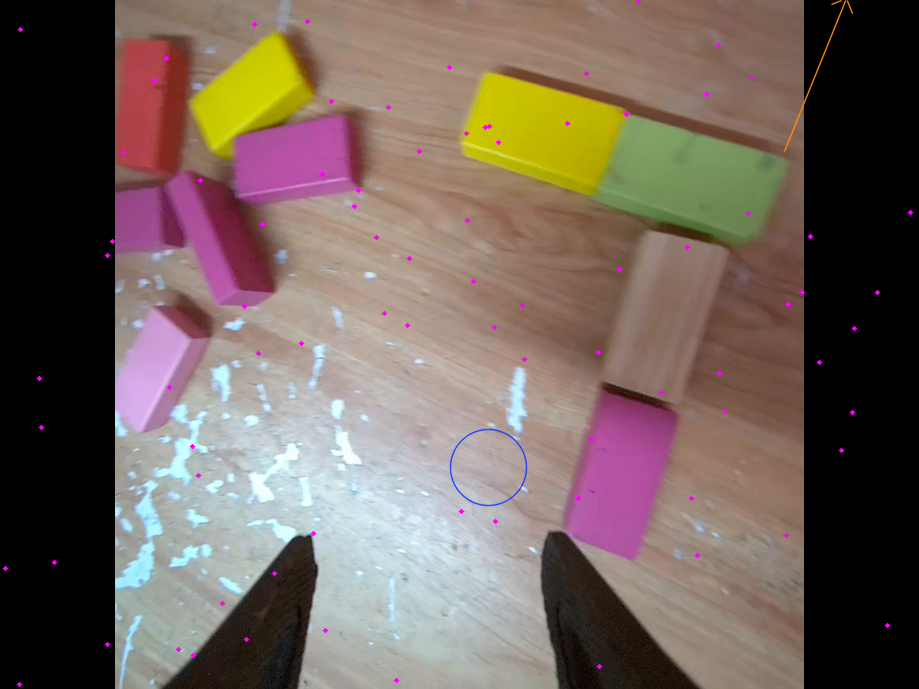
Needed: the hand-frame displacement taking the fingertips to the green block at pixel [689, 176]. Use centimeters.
10.0cm to the right, then 7.3cm up, then 10.0cm forward

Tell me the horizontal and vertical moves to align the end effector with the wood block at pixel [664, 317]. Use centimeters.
9.3cm to the right, then 2.5cm up

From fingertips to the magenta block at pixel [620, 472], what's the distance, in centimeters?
about 10.2cm

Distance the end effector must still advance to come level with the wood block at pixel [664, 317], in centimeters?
about 8.3cm

